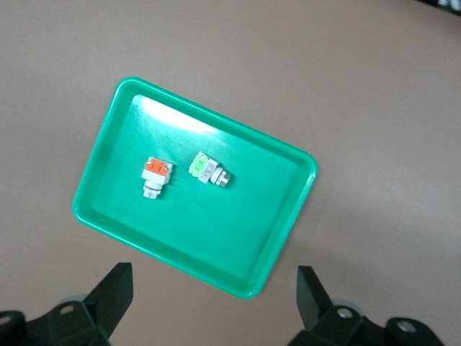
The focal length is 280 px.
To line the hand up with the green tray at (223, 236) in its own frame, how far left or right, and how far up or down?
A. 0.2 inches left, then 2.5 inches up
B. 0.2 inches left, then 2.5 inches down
B
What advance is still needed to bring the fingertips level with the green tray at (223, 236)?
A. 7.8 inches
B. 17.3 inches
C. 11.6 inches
C
